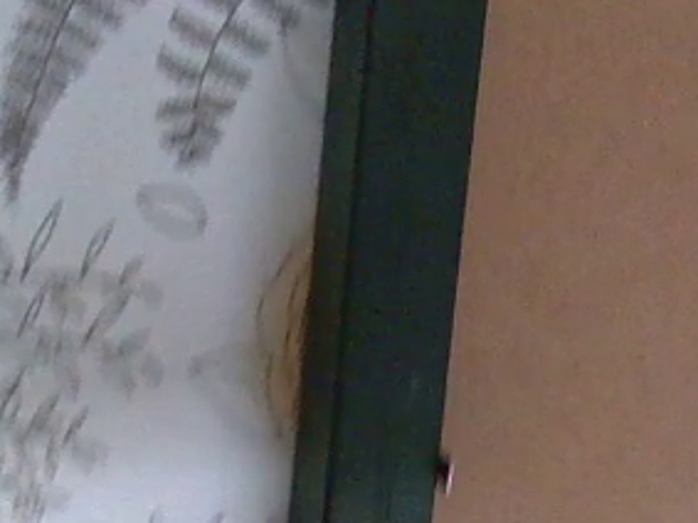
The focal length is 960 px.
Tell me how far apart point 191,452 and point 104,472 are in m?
0.012

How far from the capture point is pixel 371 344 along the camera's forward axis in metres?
0.122

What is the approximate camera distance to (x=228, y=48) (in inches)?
5.00

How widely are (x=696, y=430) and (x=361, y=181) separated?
7.0 cm

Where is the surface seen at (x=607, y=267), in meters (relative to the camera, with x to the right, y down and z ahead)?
(0.038, 0.001, 0.146)

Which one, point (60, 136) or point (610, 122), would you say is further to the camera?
point (610, 122)

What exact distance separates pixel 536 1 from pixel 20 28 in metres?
0.070

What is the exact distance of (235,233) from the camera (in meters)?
0.128

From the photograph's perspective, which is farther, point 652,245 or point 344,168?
point 652,245

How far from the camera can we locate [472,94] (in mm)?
125

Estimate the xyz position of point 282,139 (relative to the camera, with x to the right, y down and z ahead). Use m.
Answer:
(-0.009, -0.016, 0.130)

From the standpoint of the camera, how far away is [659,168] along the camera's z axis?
0.485 feet

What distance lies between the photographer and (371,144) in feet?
0.398

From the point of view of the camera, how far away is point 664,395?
0.487 feet

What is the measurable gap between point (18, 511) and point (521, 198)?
82mm

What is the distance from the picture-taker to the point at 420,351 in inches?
4.87

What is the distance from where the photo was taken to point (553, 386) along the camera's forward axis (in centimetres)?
14.4

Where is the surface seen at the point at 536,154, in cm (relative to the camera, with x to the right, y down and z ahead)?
(2.6, -1.5, 14.2)

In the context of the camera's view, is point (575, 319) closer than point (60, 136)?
No

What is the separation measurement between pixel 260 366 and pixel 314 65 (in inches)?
1.60
